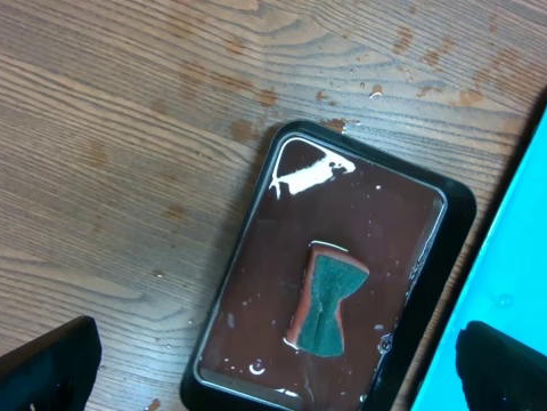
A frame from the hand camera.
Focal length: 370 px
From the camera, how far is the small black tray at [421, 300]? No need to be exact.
35 cm
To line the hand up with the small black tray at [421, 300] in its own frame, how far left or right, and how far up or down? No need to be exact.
right 13 cm, then down 16 cm
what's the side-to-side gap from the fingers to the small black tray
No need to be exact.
right 13 cm
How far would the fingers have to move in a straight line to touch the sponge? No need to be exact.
24 cm
